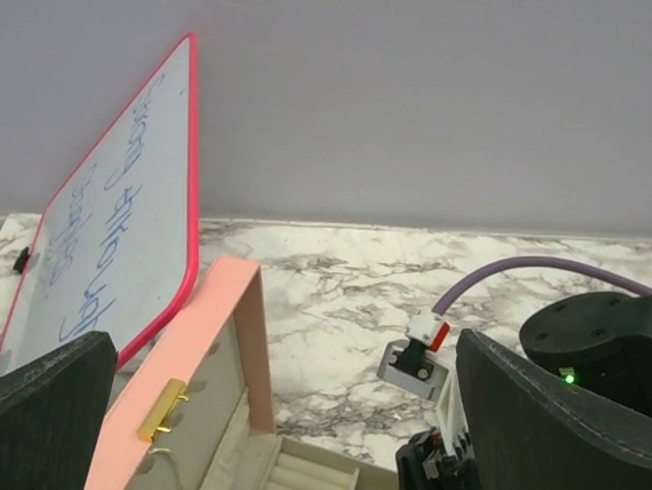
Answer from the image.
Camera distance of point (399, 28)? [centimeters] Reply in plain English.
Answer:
Point (399, 28) sits 64.4 cm from the camera.
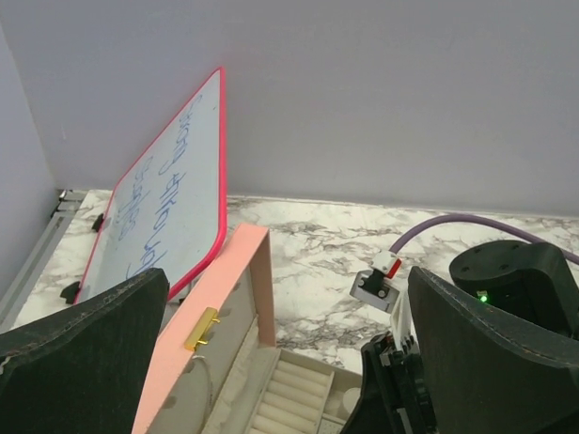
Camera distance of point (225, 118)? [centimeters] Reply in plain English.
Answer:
Point (225, 118) sits 49.4 cm from the camera.
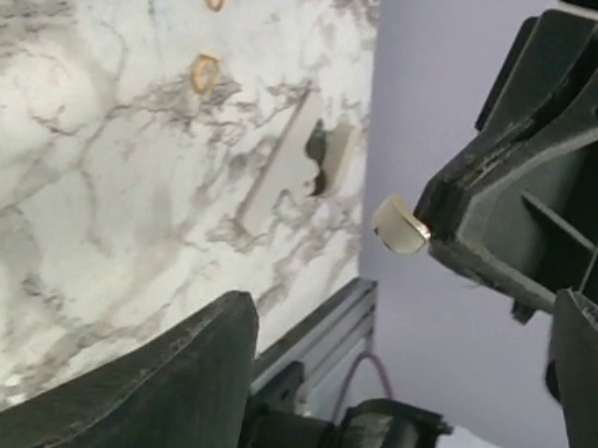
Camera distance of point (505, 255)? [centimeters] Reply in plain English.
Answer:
Point (505, 255) sits 19.5 cm from the camera.
